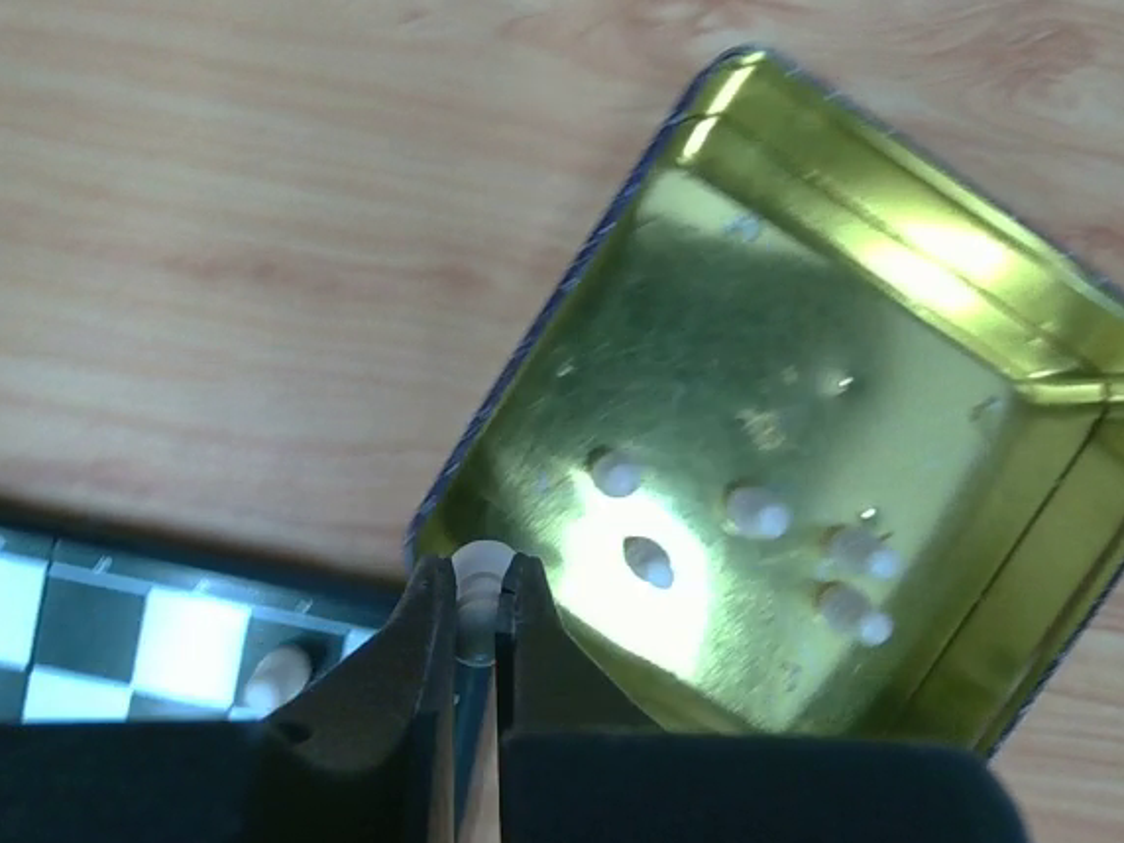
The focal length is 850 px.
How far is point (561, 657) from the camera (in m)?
0.096
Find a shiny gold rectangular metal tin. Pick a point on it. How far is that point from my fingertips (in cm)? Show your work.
Where the fingertips would meet: at (489, 577), depth ≈ 14.9 cm
Shiny gold rectangular metal tin: at (816, 333), depth ≈ 27.1 cm
Ahead = object depth - fingertip depth = 27.1 - 14.9 = 12.2 cm
Right of the fingertips ≈ 10.0 cm
Down from the fingertips ≈ -6.2 cm
Straight-line distance = √(ahead² + right² + down²) = √(12.2² + 10.0² + (-6.2)²) = 16.9 cm
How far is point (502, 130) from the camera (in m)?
0.271
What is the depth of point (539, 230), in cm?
27.3
